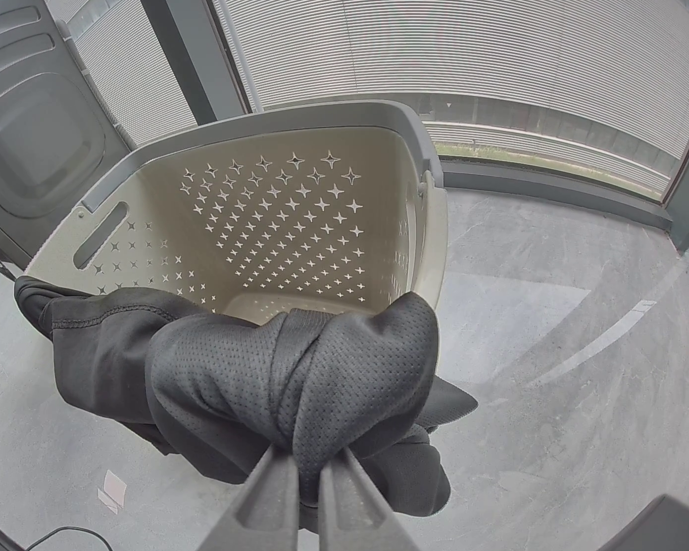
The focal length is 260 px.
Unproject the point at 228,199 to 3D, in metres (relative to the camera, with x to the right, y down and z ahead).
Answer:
(-0.157, -0.108, 0.329)

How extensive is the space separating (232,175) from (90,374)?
0.272 metres

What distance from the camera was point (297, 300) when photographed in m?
0.488

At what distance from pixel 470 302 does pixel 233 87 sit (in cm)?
78.1

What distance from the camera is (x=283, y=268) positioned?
17.09 inches

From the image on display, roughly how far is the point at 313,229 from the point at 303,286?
0.148 meters

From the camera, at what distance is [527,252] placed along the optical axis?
0.535 meters

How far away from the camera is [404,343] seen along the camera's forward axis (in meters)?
0.071

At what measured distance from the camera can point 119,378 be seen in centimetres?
10.0

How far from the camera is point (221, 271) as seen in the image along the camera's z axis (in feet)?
1.489

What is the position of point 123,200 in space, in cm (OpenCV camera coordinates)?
(-29.5, -11.1, 26.7)

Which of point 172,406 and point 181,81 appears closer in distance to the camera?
point 172,406

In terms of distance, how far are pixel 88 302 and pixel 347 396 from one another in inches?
7.23

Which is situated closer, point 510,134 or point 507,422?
point 507,422

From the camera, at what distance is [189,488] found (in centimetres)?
29.4

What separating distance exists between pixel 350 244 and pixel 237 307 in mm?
289

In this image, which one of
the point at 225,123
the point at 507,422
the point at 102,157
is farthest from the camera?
the point at 102,157

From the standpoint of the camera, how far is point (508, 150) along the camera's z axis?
63.5 centimetres

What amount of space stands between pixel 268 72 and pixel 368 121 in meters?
0.578

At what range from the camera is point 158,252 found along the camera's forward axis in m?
0.334

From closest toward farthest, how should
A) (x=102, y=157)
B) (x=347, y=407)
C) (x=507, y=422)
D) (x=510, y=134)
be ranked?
(x=347, y=407) < (x=507, y=422) < (x=102, y=157) < (x=510, y=134)

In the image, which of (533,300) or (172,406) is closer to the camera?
(172,406)

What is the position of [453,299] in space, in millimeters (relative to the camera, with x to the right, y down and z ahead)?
(211, 44, 487)
